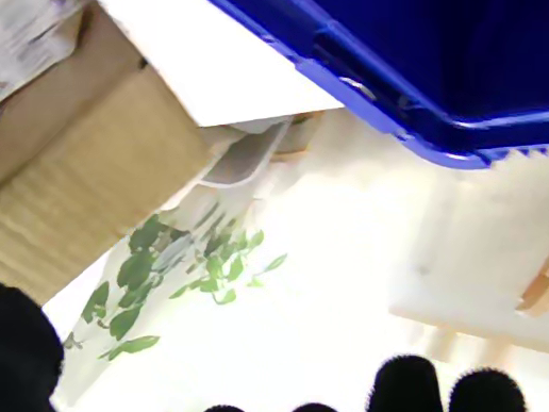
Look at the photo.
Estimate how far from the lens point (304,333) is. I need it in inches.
~29 inches
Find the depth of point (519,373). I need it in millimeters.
~580 millimeters
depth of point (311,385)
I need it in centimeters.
~69 centimeters
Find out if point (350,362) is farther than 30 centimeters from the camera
Yes
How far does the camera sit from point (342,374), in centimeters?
~68 centimeters
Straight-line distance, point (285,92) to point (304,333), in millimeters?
~297 millimeters
